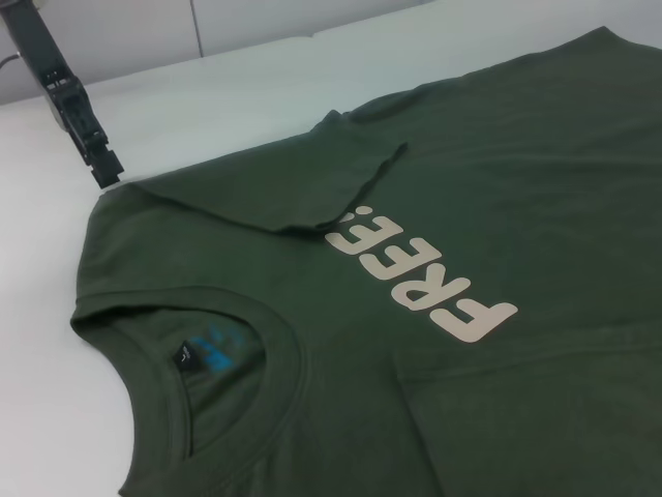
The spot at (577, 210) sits 18.5 inches from the camera.
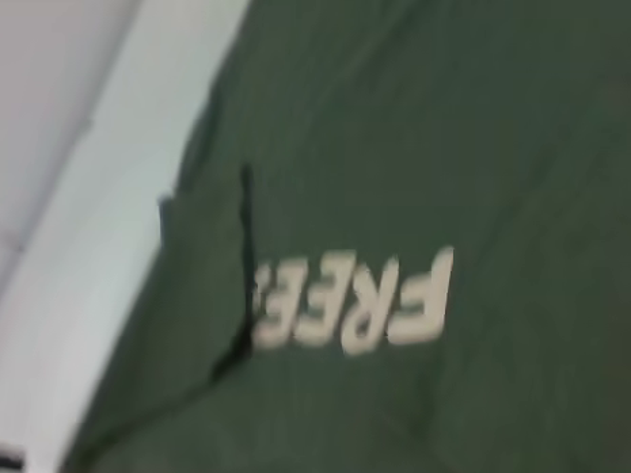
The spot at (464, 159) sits 16.5 inches from the camera.
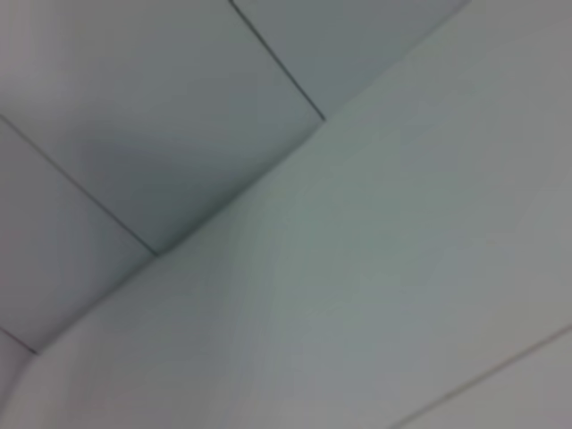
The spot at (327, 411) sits 15.9 inches from the camera.
